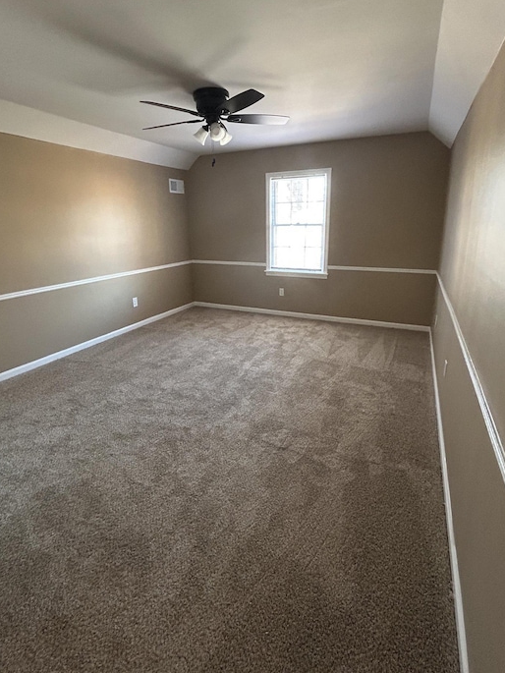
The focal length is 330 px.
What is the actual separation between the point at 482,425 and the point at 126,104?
3431mm

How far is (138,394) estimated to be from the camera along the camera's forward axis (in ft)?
9.86

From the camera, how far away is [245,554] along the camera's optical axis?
1.63m

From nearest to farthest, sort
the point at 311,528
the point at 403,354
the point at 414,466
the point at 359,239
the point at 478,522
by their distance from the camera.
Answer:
1. the point at 478,522
2. the point at 311,528
3. the point at 414,466
4. the point at 403,354
5. the point at 359,239

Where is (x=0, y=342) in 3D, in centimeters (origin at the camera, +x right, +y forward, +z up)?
(-248, 323, -4)

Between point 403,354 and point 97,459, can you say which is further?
point 403,354

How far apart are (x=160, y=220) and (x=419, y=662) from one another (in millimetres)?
5052

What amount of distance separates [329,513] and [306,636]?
0.57 meters

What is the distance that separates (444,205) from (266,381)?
290cm

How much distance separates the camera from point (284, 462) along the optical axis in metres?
2.19

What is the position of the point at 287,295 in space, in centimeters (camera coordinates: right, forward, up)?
(53, 512, 68)

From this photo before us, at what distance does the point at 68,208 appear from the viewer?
3575 mm

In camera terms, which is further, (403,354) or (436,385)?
(403,354)

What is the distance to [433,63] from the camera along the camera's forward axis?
2.03 meters

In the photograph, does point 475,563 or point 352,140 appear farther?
point 352,140

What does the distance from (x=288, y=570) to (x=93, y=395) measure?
86.4 inches

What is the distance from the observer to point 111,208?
4088 millimetres

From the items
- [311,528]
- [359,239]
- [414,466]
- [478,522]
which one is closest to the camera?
[478,522]

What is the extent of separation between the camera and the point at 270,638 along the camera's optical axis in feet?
4.38

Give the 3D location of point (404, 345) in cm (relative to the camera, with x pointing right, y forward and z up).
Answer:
(179, 398, -7)

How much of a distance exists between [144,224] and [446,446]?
4.37 meters

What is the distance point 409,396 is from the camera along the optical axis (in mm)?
2924

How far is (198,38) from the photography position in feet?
5.64
